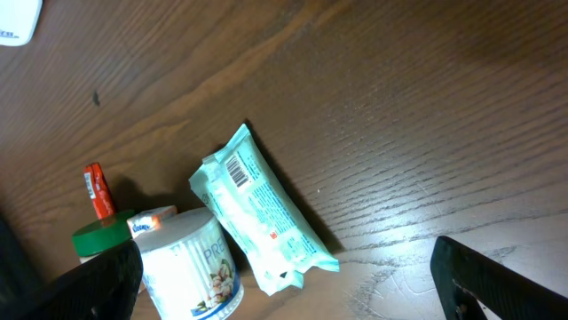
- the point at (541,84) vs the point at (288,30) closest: The point at (541,84)
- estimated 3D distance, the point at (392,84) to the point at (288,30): 8 centimetres
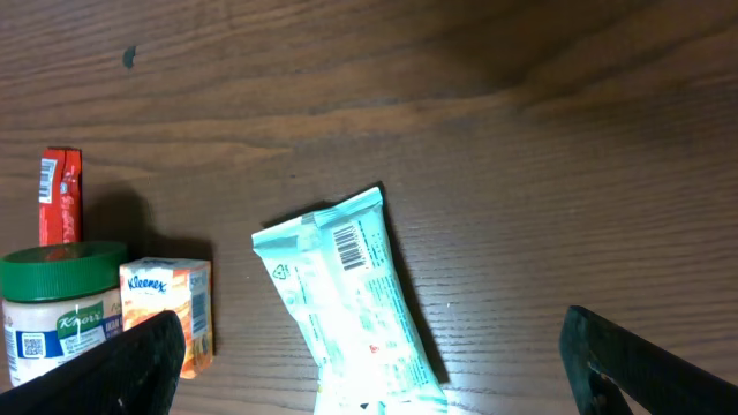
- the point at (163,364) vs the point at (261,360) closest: The point at (163,364)
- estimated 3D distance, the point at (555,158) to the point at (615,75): 5 centimetres
